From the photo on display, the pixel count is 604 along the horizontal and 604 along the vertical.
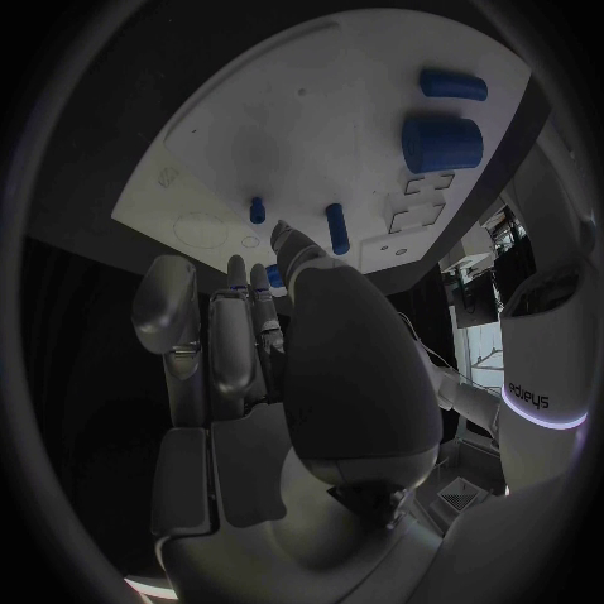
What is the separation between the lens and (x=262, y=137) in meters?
0.078

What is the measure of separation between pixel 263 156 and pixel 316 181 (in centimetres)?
4.5

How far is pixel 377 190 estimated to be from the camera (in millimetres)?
149

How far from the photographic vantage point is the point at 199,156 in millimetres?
75

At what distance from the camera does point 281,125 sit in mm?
75

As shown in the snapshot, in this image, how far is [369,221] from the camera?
0.197 meters

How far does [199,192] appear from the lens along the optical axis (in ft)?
0.374

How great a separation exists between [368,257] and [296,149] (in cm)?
22.5

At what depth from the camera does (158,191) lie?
0.318ft

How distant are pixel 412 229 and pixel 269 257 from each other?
213 millimetres

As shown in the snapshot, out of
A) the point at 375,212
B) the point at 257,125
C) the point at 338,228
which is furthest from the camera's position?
the point at 375,212

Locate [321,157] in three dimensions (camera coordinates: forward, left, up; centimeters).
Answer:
(9.9, -1.4, 7.9)

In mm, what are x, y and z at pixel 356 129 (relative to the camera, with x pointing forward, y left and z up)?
(92, -39, 96)

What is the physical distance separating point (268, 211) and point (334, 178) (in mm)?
59

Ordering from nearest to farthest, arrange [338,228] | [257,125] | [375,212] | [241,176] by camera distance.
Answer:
[257,125] → [241,176] → [338,228] → [375,212]

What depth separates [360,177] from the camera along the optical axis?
5.25 inches

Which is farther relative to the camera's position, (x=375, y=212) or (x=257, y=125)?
(x=375, y=212)

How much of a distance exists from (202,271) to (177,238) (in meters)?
0.082

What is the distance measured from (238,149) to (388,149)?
0.374ft

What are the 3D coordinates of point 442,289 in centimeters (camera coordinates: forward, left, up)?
(120.8, -125.1, 8.4)

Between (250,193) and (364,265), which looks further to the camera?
(364,265)

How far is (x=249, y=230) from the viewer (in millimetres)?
174

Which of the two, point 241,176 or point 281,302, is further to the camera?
point 281,302
